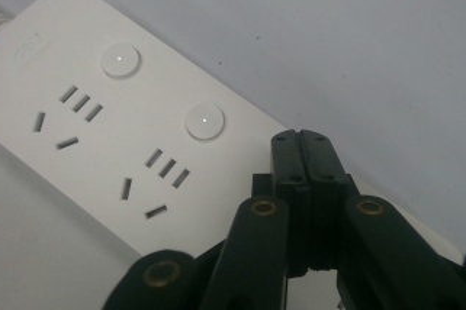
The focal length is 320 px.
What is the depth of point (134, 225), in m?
0.107
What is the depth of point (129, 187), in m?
0.110
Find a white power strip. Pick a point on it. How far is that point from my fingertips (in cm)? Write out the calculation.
Where the fingertips would meet: pixel (288, 160), depth ≈ 11.2 cm
White power strip: pixel (119, 120), depth ≈ 11.5 cm
Ahead = object depth - fingertip depth = 11.5 - 11.2 = 0.3 cm
Right of the fingertips ≈ -6.2 cm
Down from the fingertips ≈ -1.4 cm
Distance = sqrt(ahead^2 + right^2 + down^2) = sqrt(0.3^2 + (-6.2)^2 + (-1.4)^2) = 6.4 cm
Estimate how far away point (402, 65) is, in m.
0.165
